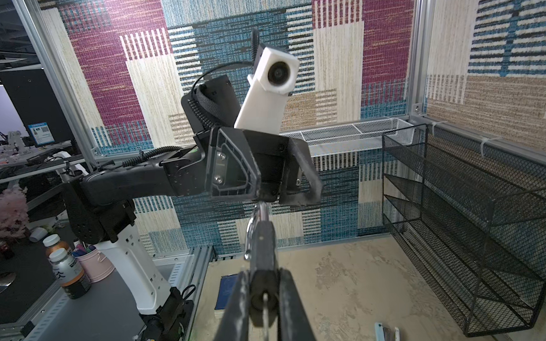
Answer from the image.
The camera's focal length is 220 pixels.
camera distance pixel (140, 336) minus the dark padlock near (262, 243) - 0.476 m.
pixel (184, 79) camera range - 0.618 m.
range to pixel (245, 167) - 0.175 m.
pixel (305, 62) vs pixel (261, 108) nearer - Pixel (261, 108).
